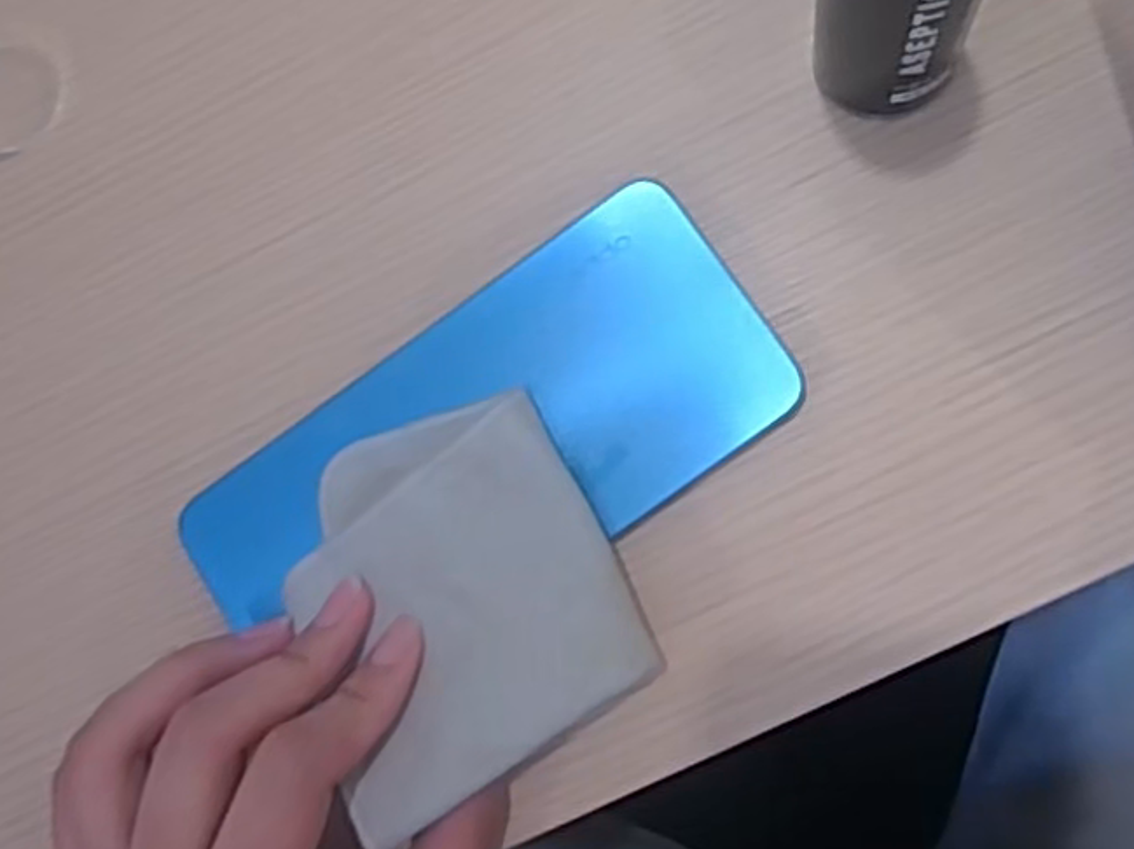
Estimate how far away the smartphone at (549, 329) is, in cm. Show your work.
Opposite edges: (229, 625), (728, 266)
Actual size across the view ~ 16.3 cm
Size in pixels = sqrt((728 - 229)**2 + (625 - 266)**2) = 615 px
Focal length ~ 1070 px
Depth = focal length * actual size / size in pixels = 1070 * 16.3 / 615 = 28.4 cm
